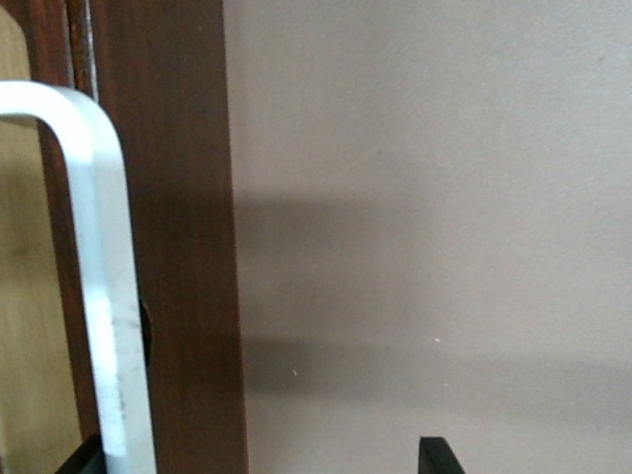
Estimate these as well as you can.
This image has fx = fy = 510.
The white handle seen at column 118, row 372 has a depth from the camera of 4.8 in.
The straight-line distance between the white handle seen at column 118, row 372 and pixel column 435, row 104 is 7.2 in.
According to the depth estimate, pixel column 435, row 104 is 9.5 in from the camera.
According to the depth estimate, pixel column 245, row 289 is 11.1 in from the camera.
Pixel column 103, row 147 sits 4.6 in from the camera.
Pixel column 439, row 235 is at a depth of 9.9 in.
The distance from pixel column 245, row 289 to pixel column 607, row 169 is 7.2 in.
